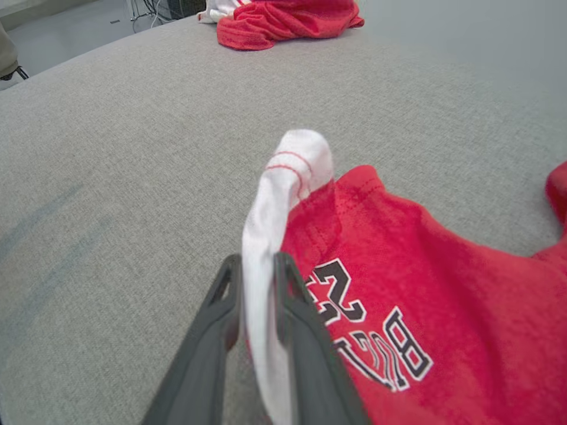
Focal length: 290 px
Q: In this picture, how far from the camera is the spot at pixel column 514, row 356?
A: 3.8 inches
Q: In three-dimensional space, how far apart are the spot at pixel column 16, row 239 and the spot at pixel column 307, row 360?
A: 8.4 inches
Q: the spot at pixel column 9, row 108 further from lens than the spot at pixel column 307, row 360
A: yes
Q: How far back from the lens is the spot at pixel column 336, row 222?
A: 5.7 inches
